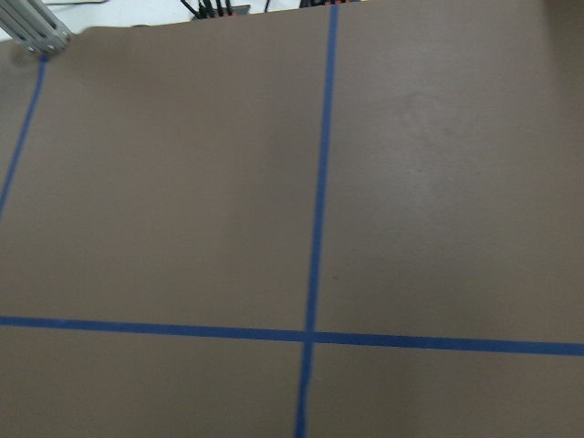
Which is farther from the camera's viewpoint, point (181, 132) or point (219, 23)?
point (219, 23)

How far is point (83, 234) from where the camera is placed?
48.2cm

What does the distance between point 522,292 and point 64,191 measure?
0.508 metres

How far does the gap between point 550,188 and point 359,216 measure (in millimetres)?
182

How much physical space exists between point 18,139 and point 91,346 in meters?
0.302

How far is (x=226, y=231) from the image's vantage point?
17.67 inches

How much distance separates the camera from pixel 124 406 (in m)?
0.409

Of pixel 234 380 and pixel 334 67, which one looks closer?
pixel 234 380

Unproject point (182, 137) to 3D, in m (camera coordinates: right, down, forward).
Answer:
(-0.131, -0.095, 0.500)

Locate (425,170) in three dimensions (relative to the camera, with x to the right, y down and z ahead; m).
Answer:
(0.136, -0.048, 0.429)

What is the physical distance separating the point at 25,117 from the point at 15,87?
59 millimetres

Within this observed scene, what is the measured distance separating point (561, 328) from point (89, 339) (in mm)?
450

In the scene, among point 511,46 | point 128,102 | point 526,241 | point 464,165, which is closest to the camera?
point 526,241

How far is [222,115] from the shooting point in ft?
1.636

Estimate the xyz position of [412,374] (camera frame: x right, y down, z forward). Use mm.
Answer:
(106, 138, 370)

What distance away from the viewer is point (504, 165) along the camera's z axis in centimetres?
41.5

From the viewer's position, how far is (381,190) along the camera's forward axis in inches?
16.97

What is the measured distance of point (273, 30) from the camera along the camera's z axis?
1.725ft

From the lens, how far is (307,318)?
404 millimetres

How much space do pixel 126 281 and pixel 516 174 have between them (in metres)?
0.413

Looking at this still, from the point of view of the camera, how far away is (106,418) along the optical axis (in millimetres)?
408

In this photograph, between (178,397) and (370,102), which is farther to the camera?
(370,102)

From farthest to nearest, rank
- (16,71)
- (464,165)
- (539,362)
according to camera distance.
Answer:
(16,71) → (464,165) → (539,362)
